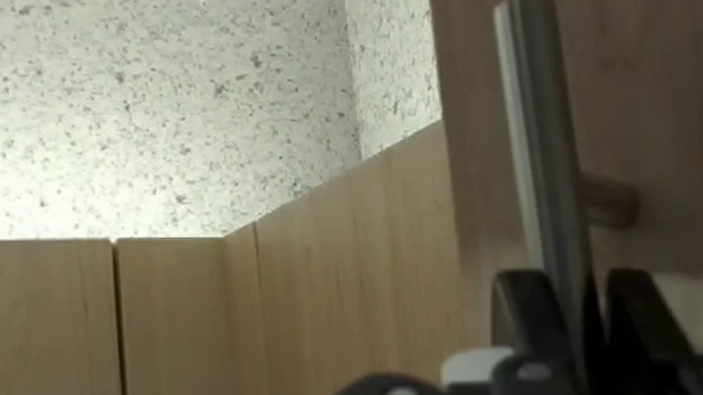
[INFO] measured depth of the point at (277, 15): 1061 mm
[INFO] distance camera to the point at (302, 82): 1057 mm
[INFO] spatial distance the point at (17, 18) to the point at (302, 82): 297 mm
